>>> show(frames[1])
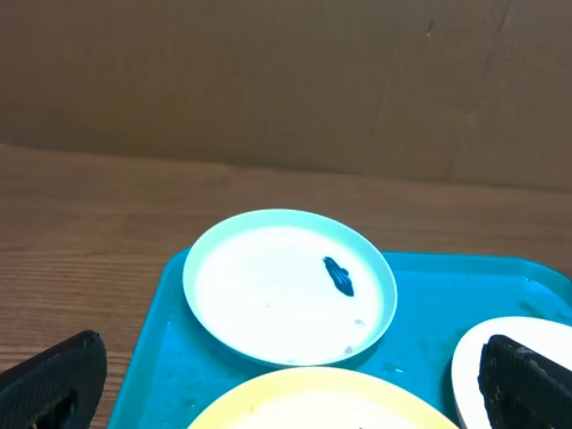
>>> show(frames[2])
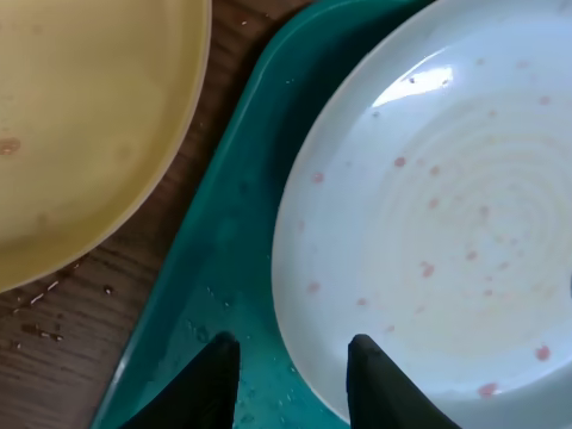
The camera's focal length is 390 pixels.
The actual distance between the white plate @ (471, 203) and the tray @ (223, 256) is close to 9.8 cm.
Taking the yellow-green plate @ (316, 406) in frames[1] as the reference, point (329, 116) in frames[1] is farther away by 32.5 cm.
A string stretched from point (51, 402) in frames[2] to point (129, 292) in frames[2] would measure 5.7 cm.
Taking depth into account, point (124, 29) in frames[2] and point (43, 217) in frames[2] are 7.0 cm apart.
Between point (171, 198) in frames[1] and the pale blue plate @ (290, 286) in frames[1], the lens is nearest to the pale blue plate @ (290, 286) in frames[1].
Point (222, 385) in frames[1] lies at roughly 26.9 cm from the camera.
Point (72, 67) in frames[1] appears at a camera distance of 57.2 cm.
